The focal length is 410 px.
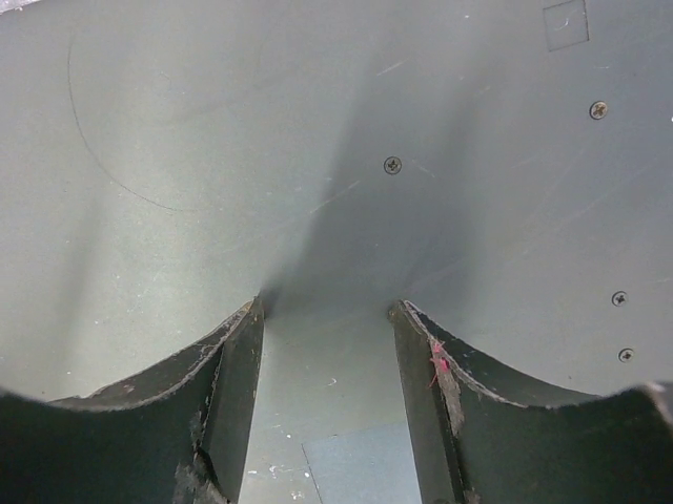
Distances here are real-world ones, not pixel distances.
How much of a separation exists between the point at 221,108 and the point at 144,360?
0.318ft

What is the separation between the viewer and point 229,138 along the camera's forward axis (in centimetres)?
13.5

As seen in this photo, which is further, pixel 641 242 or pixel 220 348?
pixel 641 242

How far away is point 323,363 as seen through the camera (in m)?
0.157

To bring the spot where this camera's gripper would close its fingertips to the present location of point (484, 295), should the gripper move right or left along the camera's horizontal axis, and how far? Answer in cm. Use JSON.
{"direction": "right", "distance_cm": 5.6}

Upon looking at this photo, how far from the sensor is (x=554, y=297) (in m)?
0.149

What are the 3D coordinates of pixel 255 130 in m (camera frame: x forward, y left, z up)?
(0.135, 0.026, 0.040)

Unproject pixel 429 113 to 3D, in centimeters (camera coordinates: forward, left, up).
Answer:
(13.4, -3.1, 4.5)

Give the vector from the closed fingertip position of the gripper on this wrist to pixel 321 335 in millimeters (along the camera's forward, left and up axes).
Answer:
(5, 3, -10)

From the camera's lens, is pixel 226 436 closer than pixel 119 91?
Yes

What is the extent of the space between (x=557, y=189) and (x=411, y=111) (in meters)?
0.057

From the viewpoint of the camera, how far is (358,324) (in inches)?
6.02

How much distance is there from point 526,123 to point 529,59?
0.064 feet

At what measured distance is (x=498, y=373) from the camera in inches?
3.22

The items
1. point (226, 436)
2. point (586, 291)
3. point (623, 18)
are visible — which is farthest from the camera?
point (586, 291)

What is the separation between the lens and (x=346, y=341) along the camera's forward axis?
0.507ft

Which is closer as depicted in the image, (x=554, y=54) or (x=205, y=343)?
(x=205, y=343)

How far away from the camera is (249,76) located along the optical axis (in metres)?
0.130

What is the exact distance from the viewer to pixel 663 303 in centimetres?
14.9

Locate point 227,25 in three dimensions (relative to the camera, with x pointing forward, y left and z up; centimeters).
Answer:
(12.7, 3.3, 7.1)

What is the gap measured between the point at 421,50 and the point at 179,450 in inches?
4.97

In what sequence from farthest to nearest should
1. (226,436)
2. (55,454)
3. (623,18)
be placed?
(623,18), (226,436), (55,454)

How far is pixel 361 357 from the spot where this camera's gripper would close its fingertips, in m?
0.024

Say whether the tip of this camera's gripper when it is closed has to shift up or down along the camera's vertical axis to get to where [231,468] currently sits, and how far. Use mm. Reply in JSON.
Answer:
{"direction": "down", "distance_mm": 33}

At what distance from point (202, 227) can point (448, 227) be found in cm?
8.5

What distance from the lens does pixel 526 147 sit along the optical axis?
13.6 cm

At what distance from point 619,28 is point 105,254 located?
0.607ft
